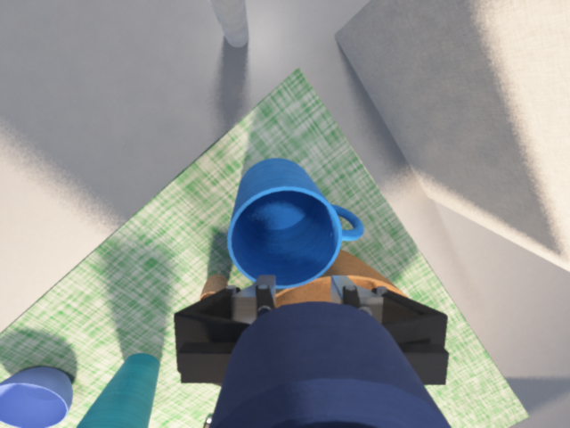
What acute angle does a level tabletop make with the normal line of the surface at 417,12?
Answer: roughly 0°
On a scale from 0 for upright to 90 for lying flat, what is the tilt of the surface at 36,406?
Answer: roughly 34°
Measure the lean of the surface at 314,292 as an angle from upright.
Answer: roughly 90°
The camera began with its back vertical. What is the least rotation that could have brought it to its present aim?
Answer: roughly 67°
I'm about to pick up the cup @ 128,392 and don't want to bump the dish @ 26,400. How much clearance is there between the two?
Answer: roughly 0.06 m
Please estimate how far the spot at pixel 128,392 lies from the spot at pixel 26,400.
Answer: roughly 0.21 m
